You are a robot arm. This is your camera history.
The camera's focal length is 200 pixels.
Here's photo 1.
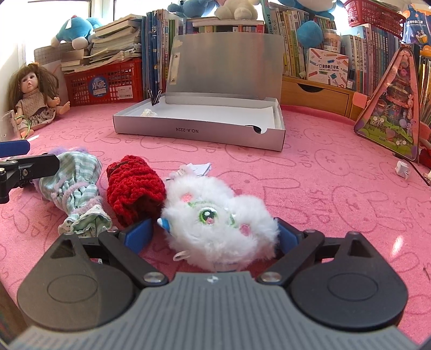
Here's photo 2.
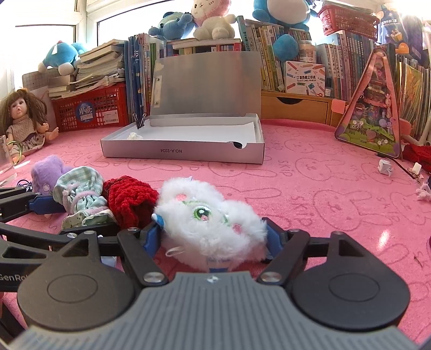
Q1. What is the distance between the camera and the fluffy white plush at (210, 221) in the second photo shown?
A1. Around 11.0 cm.

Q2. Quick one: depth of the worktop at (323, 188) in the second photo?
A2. About 23.7 cm from the camera.

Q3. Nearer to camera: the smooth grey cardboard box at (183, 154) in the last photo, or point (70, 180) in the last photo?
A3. I'd say point (70, 180) in the last photo.

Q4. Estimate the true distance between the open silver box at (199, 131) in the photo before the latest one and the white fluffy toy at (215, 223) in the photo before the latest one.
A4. Approximately 20.1 cm.

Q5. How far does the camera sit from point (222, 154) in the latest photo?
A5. Roughly 30.6 cm.

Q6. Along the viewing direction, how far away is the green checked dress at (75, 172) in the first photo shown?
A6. The camera is 13.7 cm from the green checked dress at (75, 172) in the first photo shown.

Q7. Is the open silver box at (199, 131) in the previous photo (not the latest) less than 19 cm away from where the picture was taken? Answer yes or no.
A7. No

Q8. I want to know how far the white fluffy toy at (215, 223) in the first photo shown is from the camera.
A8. Close to 12.1 cm.

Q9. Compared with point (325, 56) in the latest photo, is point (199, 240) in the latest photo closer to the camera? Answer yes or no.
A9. Yes

